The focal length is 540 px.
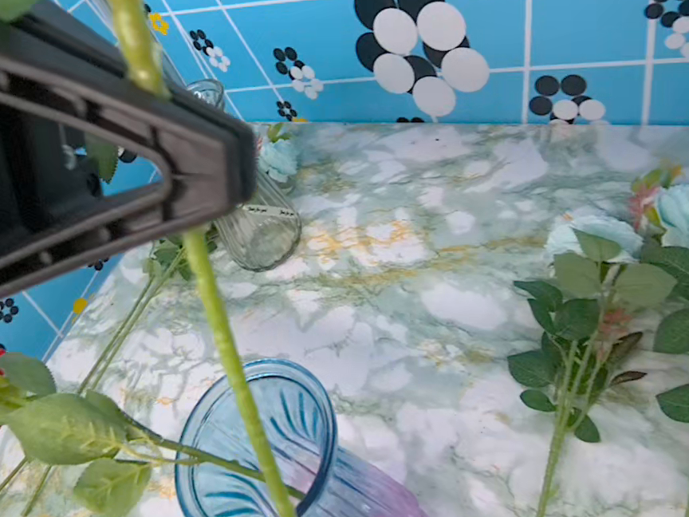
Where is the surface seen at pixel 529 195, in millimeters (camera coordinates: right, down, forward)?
(185, -59, 613)

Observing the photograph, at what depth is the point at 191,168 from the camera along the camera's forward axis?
10.6 cm

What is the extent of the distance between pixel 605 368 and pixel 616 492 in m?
0.092

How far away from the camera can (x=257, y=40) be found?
0.758 metres

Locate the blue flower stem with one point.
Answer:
(227, 340)

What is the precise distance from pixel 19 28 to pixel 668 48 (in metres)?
0.589

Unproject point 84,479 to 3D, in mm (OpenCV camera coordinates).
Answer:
(-145, 116, 271)

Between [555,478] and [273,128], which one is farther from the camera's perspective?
[273,128]

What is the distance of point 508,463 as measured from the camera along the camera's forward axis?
1.485 ft

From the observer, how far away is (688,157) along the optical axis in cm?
58.1

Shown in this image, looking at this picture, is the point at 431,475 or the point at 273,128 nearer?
the point at 431,475

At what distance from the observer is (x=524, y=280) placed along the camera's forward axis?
55.2 cm

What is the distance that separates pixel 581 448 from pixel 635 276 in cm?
13.0

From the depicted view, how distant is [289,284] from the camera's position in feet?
2.106

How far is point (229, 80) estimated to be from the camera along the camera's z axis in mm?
840

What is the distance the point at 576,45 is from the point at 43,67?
1.929 ft

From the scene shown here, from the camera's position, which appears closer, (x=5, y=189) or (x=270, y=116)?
(x=5, y=189)

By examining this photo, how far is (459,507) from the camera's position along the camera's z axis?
17.36 inches
